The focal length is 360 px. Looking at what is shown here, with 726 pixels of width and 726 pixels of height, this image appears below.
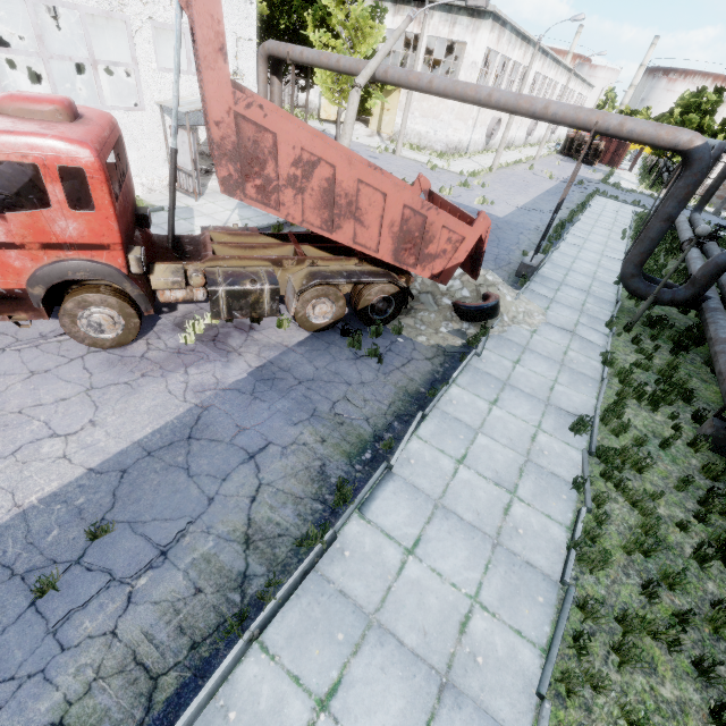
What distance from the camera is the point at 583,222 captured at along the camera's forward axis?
896 inches

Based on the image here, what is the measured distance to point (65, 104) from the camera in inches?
221

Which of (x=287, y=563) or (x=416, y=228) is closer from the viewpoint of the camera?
(x=287, y=563)

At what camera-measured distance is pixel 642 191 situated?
3625 cm

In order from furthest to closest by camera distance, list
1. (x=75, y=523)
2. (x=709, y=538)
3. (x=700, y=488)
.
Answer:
1. (x=700, y=488)
2. (x=709, y=538)
3. (x=75, y=523)

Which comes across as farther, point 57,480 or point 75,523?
point 57,480

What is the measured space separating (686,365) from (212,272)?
43.8 ft

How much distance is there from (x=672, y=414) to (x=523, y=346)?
3645mm

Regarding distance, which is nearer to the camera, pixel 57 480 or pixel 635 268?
pixel 57 480

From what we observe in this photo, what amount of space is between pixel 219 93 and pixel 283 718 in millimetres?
7771

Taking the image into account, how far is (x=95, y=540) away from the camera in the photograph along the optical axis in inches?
183

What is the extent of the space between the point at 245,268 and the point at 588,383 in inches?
346

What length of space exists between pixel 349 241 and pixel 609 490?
6899 millimetres

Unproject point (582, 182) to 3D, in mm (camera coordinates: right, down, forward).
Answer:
(20484, -16885, 33875)

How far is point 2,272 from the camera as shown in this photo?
5.76m

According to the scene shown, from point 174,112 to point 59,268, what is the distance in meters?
3.30

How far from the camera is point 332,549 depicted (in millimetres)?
5090

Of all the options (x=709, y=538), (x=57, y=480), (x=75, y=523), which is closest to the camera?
(x=75, y=523)

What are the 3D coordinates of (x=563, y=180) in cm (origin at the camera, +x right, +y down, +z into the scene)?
(1898, -1726, 3441)

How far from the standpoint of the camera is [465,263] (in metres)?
9.71

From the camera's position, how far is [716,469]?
7242mm

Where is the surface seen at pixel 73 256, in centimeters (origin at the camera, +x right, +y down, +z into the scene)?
(-476, -174, 596)

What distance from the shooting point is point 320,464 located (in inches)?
241
